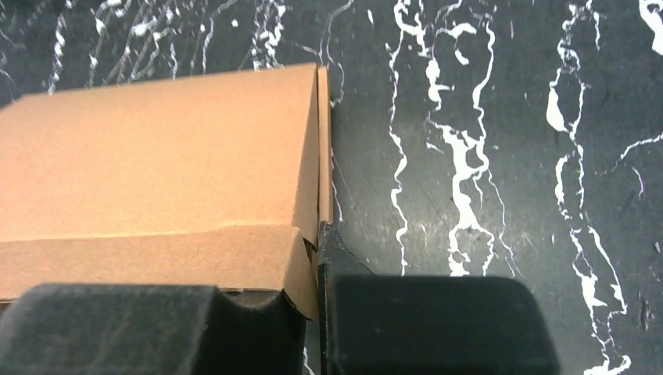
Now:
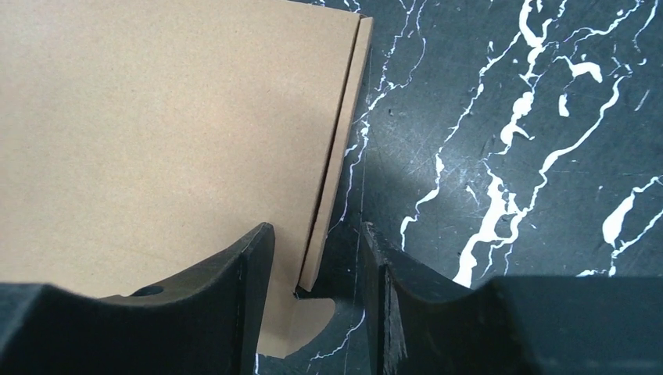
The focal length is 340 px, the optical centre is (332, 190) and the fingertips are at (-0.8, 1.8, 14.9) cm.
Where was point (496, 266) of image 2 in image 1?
[487, 193]
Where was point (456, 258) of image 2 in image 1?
[452, 203]
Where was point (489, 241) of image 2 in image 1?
[469, 177]
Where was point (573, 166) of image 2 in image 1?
[495, 91]
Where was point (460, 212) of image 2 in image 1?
[433, 165]
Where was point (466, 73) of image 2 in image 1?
[380, 70]
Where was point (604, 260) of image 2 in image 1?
[568, 144]
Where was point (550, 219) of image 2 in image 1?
[505, 135]
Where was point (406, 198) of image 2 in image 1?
[385, 175]
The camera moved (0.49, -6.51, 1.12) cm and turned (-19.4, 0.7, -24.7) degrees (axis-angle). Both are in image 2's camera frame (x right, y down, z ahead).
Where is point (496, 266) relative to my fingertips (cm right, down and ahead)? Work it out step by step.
Same point in image 1: (487, 193)
Lens distortion: small
Without the rotation = (487, 193) rotated by (19.4, -0.7, 24.7) degrees = (494, 145)
Disparity in y = 145 - 266 = -121 px
Pixels from centre = 145 - 190 = -45 px
Depth = (focal length · move down - pixels from centre · move ahead) / disparity = (340 · (-6.51) - (-45) · 1.12) / (-121) = (-2213.4 - (-50.4)) / (-121) = -2163 / (-121) = 17.9 cm
Right of the camera = (x - centre x) · depth / focal length = (496 - 332) · 17.9 / 340 = 8.6 cm
Down from the camera = (y - centre y) · depth / focal length = (266 - 190) · 17.9 / 340 = 4.0 cm
Offset = (right, down, depth) - fingertips = (8.6, 4.0, 17.9) - (-0.8, 1.8, 14.9) = (9.4, 2.2, 3.0) cm
Is that point where the fingertips would close? no
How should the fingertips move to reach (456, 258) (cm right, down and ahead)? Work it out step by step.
Same point in image 1: (452, 203)
Lens distortion: small
Without the rotation = (452, 203) rotated by (19.4, -0.7, 24.7) degrees = (458, 139)
Disparity in y = 139 - 258 = -119 px
Pixels from centre = 139 - 190 = -51 px
Depth = (focal length · move down - pixels from centre · move ahead) / disparity = (340 · (-6.51) - (-51) · 1.12) / (-119) = (-2213.4 - (-57.12)) / (-119) = -2156.28 / (-119) = 18.1 cm
Right of the camera = (x - centre x) · depth / focal length = (456 - 332) · 18.1 / 340 = 6.6 cm
Down from the camera = (y - centre y) · depth / focal length = (258 - 190) · 18.1 / 340 = 3.6 cm
Offset = (right, down, depth) - fingertips = (6.6, 3.6, 18.1) - (-0.8, 1.8, 14.9) = (7.4, 1.8, 3.2) cm
Is that point where the fingertips would close? no
